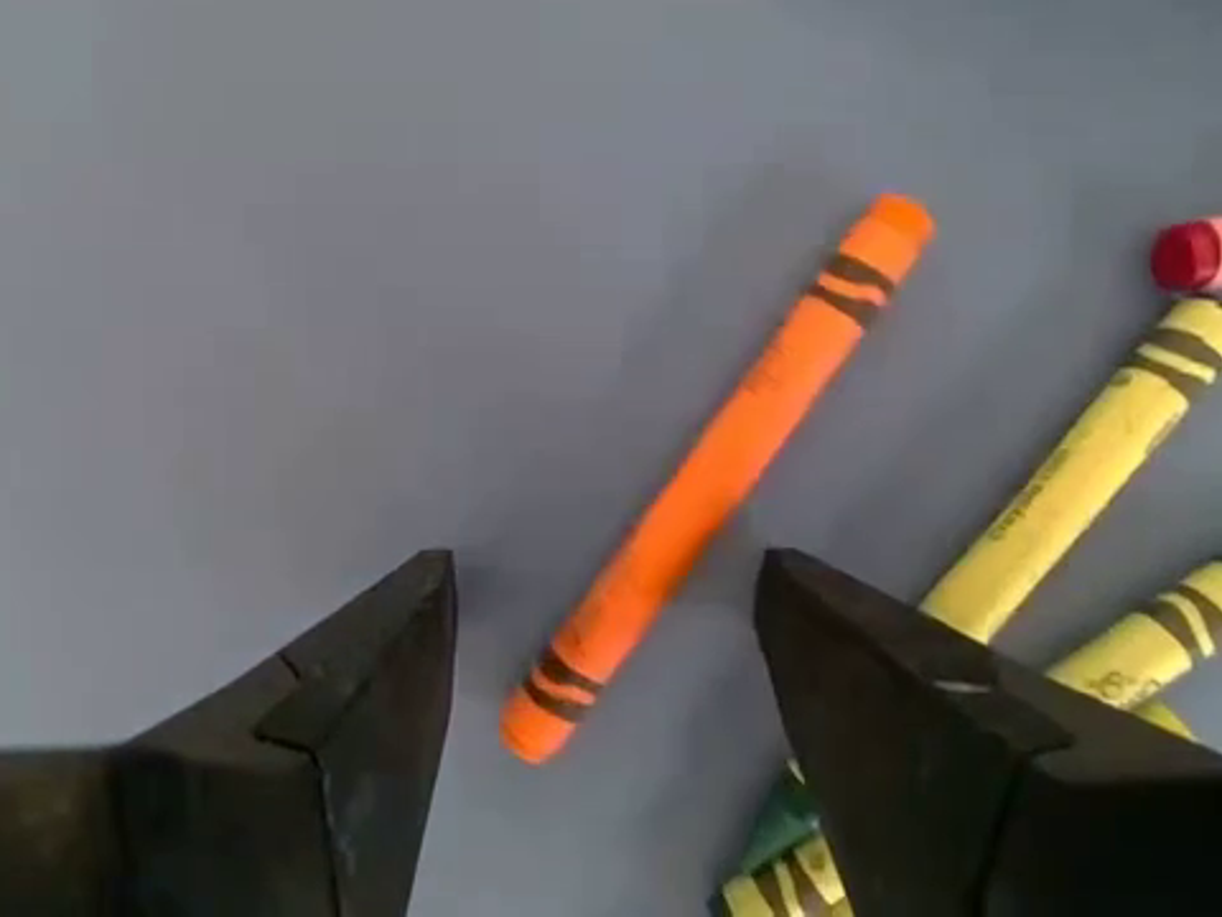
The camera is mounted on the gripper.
Q: Wedging a spacer between the yellow crayon near x=1177, y=365 and the orange crayon near x=813, y=342, should it be placed just right or left of the orange crayon near x=813, y=342 in the image?
A: right
Q: From the camera's view, would pushing the yellow crayon near x=1177, y=365 on its right side make it slide toward the orange crayon near x=813, y=342?
A: yes
